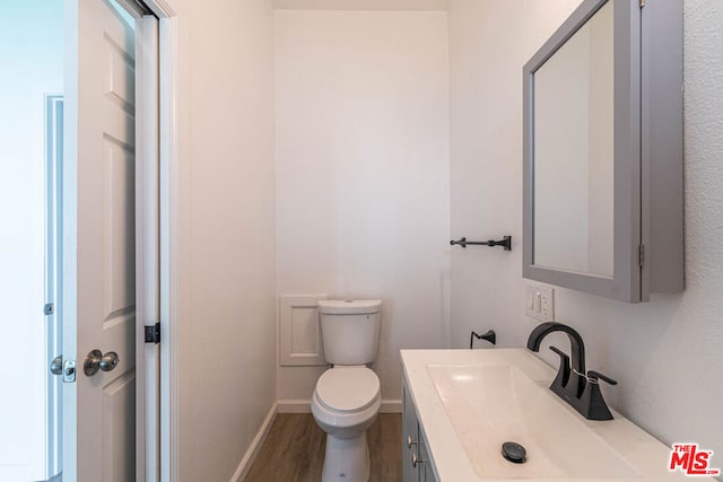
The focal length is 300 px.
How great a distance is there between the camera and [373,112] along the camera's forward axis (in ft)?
6.95

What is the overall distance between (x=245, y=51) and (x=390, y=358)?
6.88ft

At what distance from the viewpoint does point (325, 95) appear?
2111mm

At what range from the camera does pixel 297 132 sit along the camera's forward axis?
2113 mm

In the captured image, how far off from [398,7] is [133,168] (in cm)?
201

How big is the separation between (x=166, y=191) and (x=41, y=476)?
1.55 meters

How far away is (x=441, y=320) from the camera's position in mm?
2125

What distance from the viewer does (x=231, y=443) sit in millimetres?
1411

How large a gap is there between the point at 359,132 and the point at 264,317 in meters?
1.41

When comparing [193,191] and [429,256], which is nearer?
[193,191]

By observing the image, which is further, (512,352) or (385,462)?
(385,462)

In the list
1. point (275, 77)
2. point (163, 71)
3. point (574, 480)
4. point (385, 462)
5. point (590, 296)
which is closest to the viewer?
point (574, 480)

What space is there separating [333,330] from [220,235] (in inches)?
37.9

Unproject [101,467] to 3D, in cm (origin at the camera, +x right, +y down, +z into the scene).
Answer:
(-74, 65, 85)

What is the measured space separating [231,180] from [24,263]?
1023 mm

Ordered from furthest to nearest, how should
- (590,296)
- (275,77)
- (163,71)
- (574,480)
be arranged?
(275,77), (163,71), (590,296), (574,480)

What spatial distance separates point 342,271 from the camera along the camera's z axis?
2.12 meters

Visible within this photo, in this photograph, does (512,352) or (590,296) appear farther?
(512,352)

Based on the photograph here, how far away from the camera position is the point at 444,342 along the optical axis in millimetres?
2119

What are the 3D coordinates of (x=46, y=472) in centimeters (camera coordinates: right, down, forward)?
(-145, 107, 137)

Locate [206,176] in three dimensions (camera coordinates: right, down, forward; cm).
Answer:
(-63, -26, 121)

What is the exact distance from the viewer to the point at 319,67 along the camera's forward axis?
211 cm

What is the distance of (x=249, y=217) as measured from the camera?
1646 millimetres
